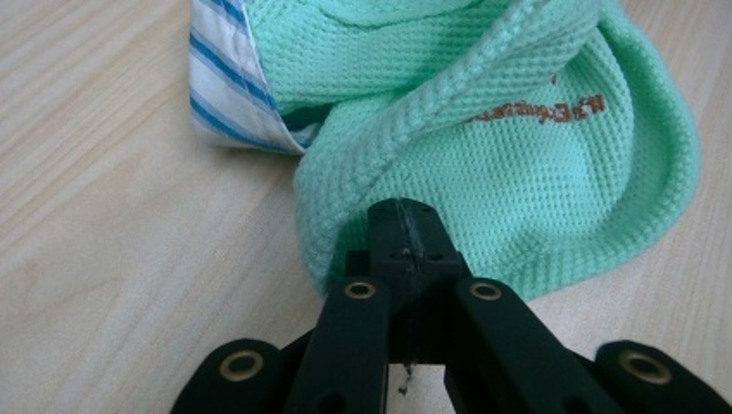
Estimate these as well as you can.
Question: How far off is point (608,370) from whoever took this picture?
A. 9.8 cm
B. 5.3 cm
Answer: B.

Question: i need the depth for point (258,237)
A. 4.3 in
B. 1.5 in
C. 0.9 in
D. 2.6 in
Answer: A.

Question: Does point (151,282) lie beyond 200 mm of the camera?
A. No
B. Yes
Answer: A.

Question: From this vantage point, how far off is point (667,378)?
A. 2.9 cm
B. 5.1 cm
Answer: B.

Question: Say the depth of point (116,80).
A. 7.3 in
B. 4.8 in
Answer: B.

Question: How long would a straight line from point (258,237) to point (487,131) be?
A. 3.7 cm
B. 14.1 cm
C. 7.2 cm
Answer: C.

